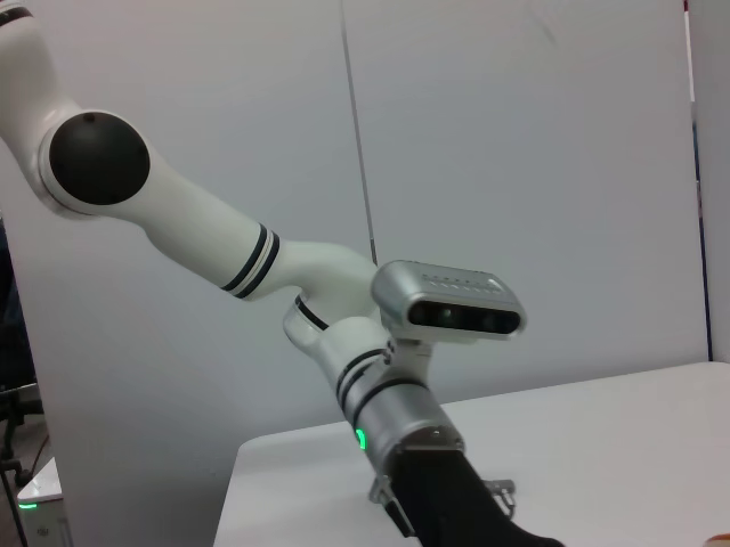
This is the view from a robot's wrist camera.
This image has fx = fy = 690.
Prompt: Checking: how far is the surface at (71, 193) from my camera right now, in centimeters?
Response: 46.0

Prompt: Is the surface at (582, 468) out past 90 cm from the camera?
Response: nope

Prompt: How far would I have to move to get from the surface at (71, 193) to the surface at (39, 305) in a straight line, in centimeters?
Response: 39.4

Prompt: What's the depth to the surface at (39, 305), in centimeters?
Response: 79.8

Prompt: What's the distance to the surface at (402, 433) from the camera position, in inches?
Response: 17.5

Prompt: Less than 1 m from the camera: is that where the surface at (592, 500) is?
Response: yep

